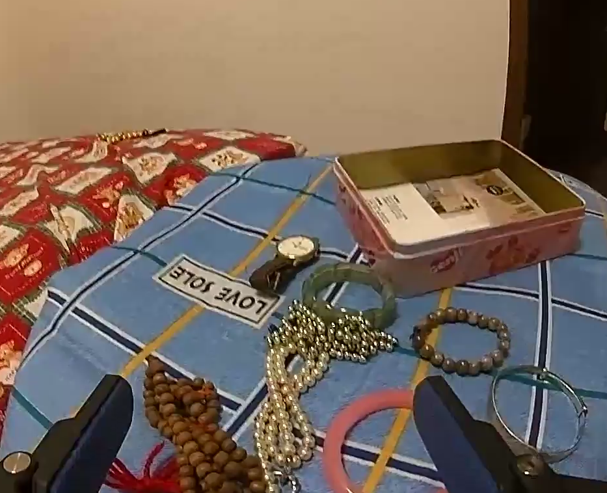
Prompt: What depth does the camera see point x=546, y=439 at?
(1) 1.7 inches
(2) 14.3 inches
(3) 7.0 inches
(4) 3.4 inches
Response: 3

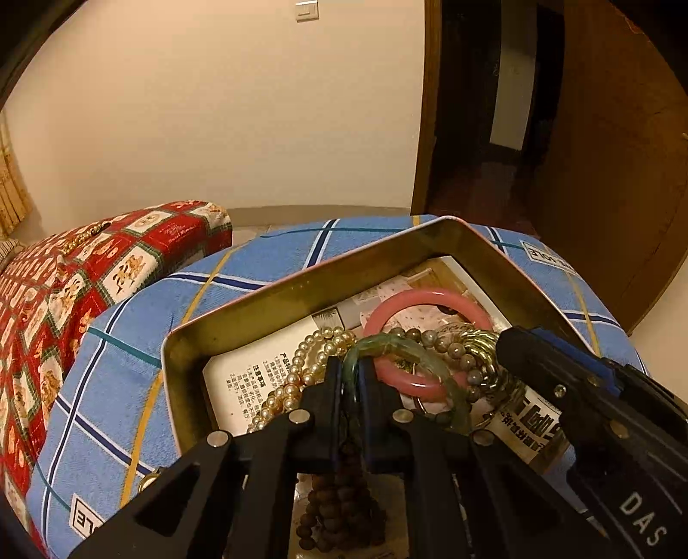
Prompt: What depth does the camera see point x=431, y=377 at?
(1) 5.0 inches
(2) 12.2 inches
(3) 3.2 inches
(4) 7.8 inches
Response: 1

